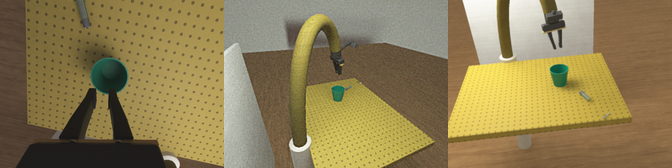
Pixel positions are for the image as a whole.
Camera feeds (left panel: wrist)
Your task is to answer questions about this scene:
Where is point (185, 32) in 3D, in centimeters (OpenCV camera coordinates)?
(18.7, -13.0, 30.2)

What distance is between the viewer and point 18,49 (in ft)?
3.377

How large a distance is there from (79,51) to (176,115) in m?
0.353

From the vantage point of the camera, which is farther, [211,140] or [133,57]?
[211,140]

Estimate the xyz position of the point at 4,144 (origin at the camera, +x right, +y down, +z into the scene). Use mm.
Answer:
(-1250, 705, 1384)

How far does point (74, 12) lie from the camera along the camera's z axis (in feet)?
0.997

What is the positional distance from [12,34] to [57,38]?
997 mm

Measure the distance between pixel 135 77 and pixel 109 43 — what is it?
0.123 meters

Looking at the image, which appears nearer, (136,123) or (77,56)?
(77,56)

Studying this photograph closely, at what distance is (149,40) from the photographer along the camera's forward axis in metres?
0.313

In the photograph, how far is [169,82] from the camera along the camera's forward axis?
344 millimetres

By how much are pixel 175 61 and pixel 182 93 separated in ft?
0.330

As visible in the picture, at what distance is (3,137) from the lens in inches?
53.21

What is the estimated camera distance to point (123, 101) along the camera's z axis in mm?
372

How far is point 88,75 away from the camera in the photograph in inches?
13.87

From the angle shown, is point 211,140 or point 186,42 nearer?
point 186,42

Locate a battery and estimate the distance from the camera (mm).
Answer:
(83, 13), 287 mm

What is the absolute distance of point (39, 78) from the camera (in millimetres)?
365

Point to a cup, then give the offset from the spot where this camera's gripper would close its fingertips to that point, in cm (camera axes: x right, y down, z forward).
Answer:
(109, 75), offset (0.6, -4.0, 17.7)
